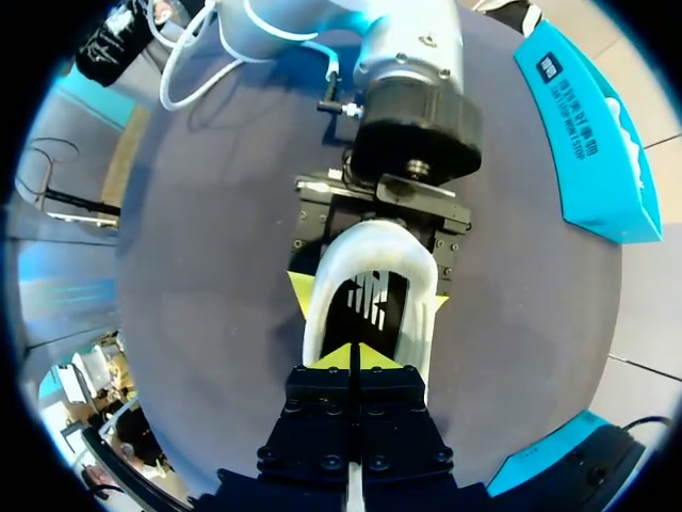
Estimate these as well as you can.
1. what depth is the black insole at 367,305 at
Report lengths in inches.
6.4
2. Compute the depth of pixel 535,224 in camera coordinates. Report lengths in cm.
21.0
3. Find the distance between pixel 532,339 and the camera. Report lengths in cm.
20.9
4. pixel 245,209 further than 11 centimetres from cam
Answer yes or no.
yes
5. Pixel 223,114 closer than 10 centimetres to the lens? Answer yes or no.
no
